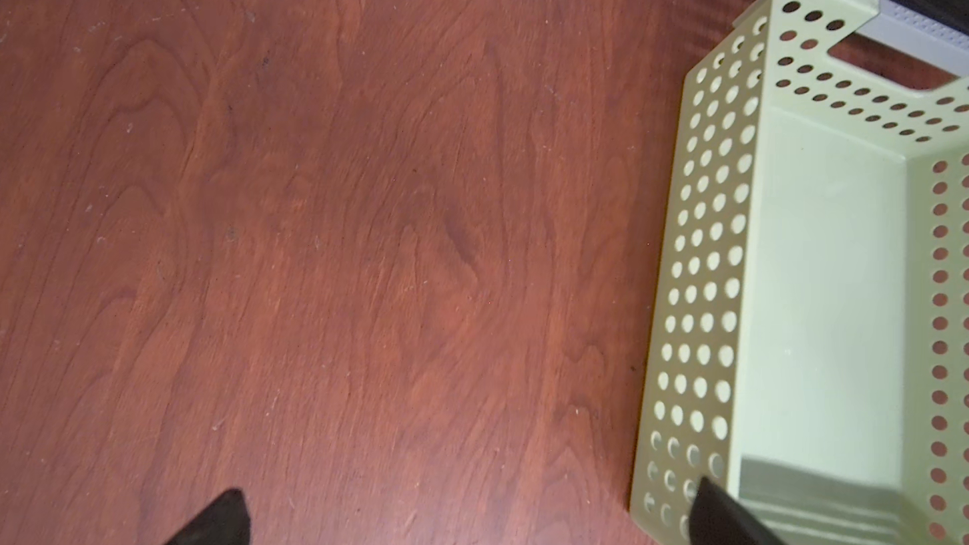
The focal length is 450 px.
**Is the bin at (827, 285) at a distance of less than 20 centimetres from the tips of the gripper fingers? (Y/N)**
N

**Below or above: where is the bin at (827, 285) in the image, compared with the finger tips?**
above

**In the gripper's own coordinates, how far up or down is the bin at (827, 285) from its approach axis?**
7.4 centimetres down

